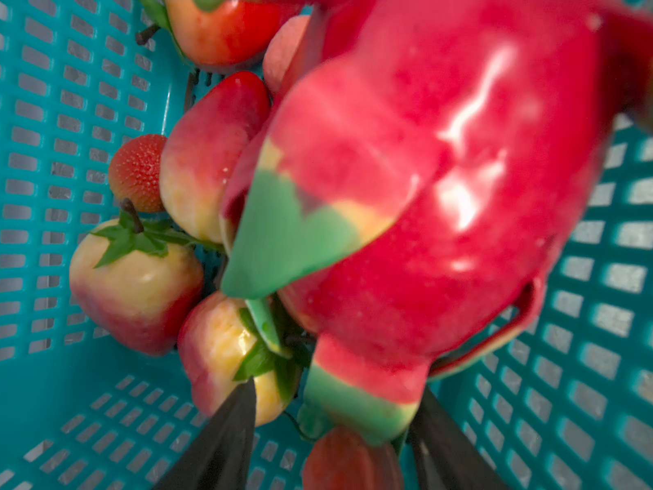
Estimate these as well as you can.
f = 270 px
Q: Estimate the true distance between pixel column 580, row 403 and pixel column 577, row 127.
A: 0.089 metres
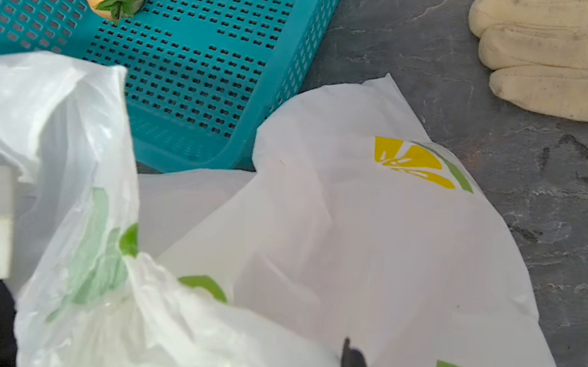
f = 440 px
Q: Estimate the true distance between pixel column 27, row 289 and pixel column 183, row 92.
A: 0.323 metres
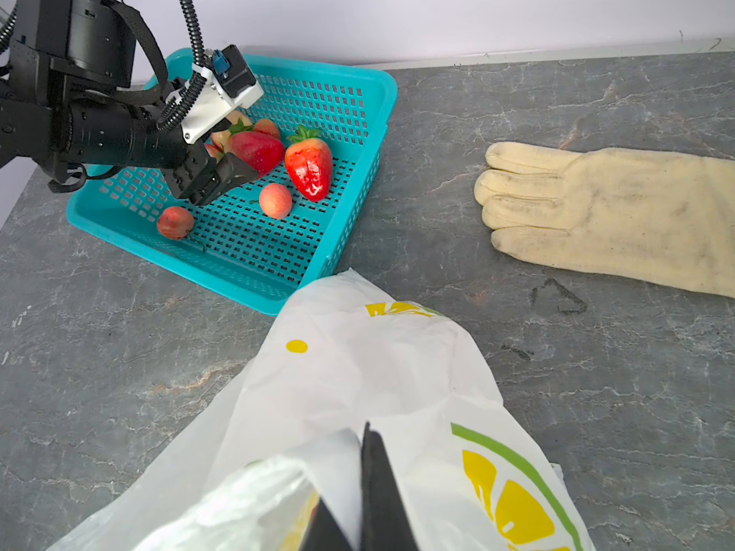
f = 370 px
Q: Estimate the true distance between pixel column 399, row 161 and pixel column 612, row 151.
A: 0.230 metres
